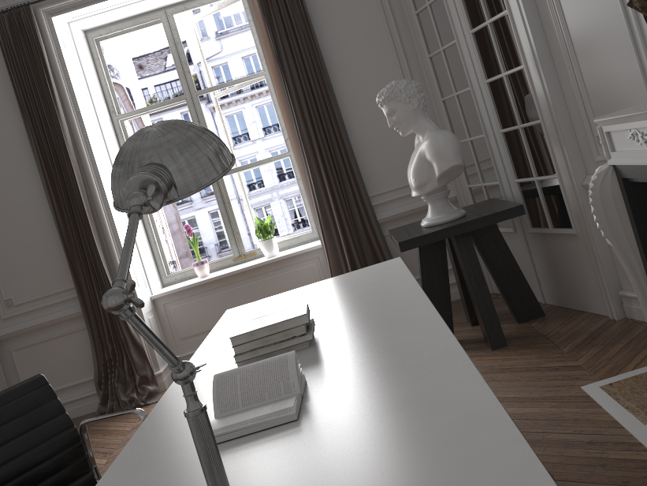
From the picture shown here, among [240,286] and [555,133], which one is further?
[240,286]

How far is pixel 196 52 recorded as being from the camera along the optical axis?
8.77 m

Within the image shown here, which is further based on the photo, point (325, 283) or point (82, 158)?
point (82, 158)

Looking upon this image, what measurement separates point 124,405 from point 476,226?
9.74 feet

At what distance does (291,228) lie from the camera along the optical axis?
9012mm

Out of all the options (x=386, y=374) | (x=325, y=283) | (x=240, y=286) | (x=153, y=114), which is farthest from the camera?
(x=153, y=114)

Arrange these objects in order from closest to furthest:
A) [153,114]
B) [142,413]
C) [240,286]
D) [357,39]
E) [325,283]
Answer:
[142,413]
[325,283]
[357,39]
[240,286]
[153,114]

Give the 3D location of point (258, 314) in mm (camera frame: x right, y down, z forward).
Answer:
(-283, 310, 3126)

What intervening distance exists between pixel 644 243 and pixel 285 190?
6.40m

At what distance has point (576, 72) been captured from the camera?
11.7 feet

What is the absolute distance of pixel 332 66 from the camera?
5.30 m

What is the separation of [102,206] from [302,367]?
149 inches

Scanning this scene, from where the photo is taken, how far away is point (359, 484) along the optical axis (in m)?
1.24

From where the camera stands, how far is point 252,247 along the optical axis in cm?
903

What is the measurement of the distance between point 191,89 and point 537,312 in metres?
3.44

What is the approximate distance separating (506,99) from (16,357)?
4148 mm

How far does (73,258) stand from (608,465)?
4.14 m

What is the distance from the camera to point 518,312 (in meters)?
4.36

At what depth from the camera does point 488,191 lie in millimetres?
4838

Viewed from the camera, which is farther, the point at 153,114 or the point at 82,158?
the point at 153,114

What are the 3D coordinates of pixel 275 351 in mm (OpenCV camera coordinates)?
(-151, 339, 2259)

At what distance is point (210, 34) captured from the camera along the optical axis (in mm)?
8754

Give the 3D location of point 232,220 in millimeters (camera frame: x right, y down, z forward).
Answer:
(-792, -198, 6090)
